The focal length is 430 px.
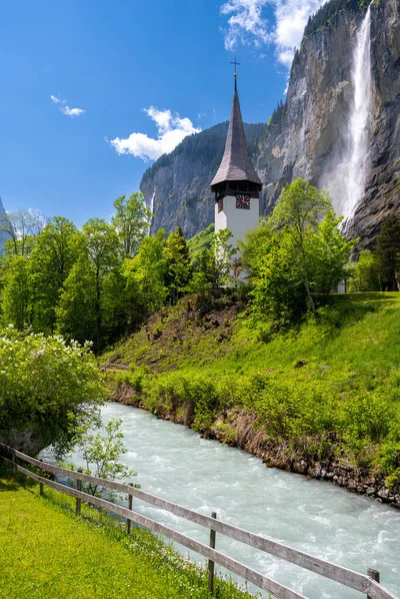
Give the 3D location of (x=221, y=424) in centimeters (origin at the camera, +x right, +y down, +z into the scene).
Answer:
(100, 583, 1989)

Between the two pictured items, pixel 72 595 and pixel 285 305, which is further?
pixel 285 305

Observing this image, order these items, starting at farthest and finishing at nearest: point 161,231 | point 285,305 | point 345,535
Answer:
point 161,231, point 285,305, point 345,535

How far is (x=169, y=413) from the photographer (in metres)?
24.4

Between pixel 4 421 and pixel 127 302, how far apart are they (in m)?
35.6

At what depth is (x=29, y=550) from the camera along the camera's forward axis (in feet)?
23.6

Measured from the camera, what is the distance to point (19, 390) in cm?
1341

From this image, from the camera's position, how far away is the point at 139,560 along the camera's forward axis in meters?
7.04

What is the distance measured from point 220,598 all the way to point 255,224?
47192 mm

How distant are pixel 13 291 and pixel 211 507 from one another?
41046 mm

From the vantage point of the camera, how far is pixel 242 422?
61.4 feet

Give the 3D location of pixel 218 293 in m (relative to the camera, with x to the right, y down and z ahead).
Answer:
(1.80, -0.63, 41.69)

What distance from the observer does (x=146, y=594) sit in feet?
19.4

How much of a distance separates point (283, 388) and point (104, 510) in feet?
32.6

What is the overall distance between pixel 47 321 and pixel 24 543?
43035 millimetres

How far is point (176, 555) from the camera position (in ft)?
24.0

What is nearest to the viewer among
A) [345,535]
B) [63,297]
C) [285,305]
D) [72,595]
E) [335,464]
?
[72,595]

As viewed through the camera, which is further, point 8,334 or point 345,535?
point 8,334

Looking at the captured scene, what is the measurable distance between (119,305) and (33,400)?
3487 centimetres

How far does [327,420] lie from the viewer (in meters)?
15.0

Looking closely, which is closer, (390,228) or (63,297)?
(63,297)

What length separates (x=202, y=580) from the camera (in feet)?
21.1

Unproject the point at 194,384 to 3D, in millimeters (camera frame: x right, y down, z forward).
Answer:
(-290, 4505, 22562)
